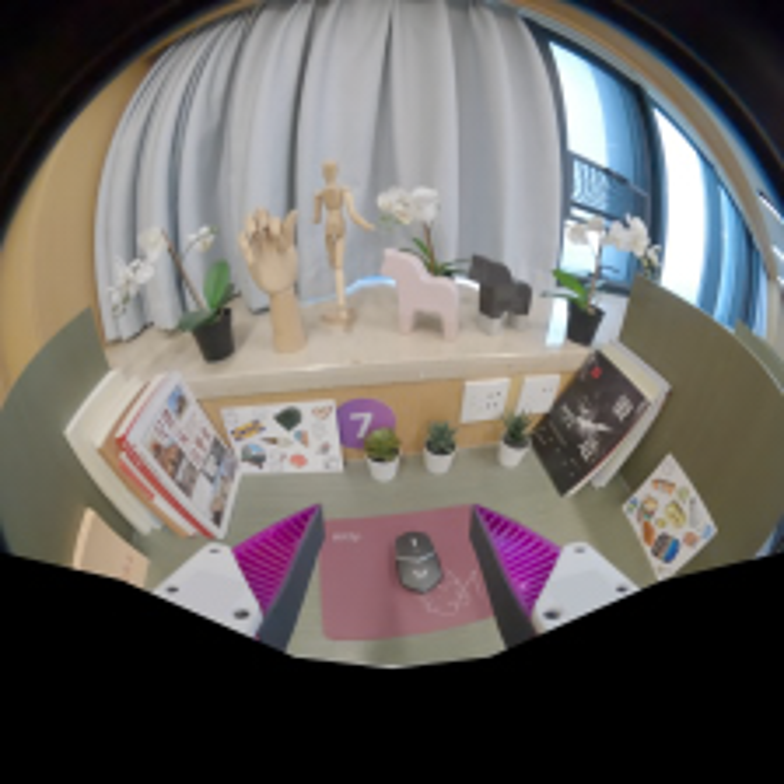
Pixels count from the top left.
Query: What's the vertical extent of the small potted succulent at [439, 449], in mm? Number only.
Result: 96
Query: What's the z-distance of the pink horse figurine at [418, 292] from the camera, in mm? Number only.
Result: 512
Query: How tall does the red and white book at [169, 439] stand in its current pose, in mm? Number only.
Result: 240
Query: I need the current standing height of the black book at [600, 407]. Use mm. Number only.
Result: 204
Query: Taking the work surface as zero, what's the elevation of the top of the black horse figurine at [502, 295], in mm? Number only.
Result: 353
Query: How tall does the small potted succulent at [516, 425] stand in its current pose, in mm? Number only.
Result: 101
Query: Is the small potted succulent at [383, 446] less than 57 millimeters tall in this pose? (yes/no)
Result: No.
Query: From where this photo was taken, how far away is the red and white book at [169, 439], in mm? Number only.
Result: 370
